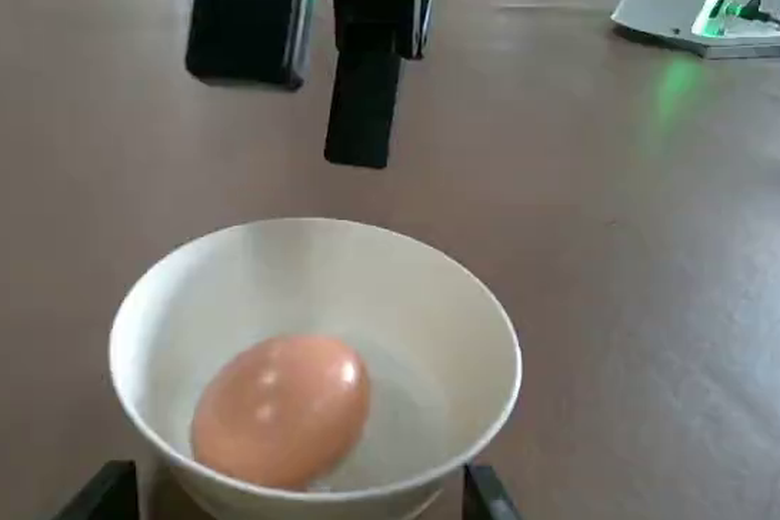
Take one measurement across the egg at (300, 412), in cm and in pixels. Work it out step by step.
Real span: about 5.2 cm
Edge pixels: (207, 385), (362, 431)
Span in the image = sqrt((362 - 207)^2 + (431 - 385)^2) = 162 px
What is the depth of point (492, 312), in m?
0.17
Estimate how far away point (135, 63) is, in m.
0.50
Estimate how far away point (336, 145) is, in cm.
22.4
